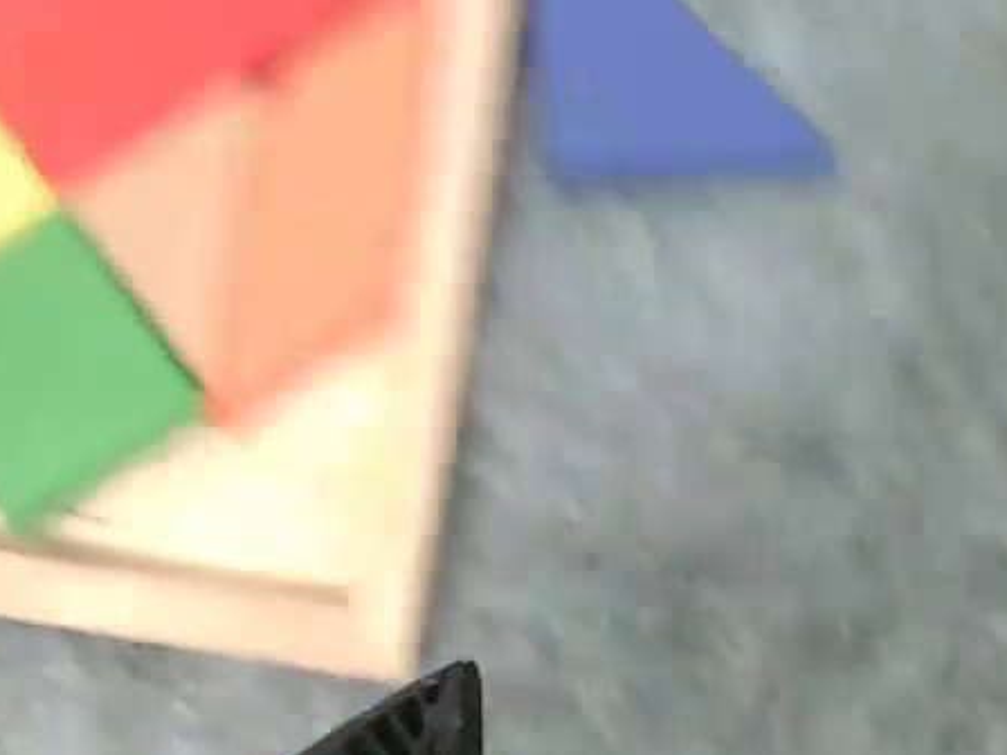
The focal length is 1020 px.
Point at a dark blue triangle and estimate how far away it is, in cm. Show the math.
Location: (652, 97)
Edge pixels: (529, 89), (778, 89)
Span in pixels = 778 - 529 = 249 px
Real span ~ 4.3 cm
Depth = focal length * real span / span in pixels = 1020 * 4.3 / 249 = 17.6 cm
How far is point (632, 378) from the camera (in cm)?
18.1
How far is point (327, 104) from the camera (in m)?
0.17
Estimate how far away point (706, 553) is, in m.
0.18
